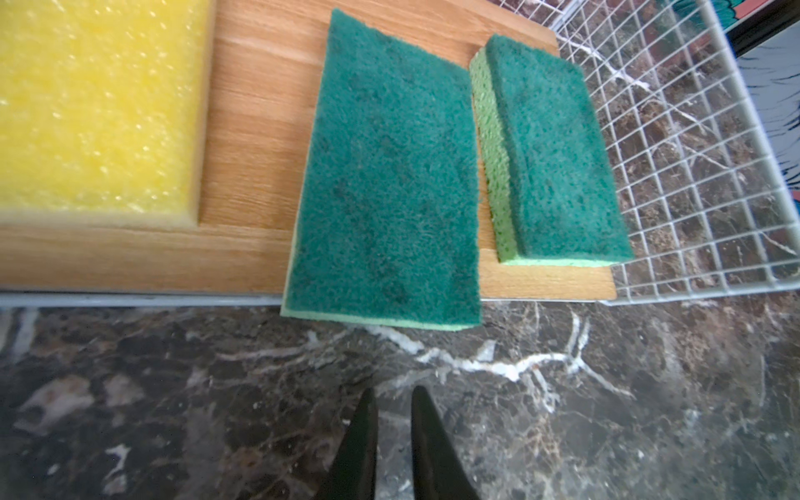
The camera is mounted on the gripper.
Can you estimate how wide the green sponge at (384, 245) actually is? 6.9 centimetres
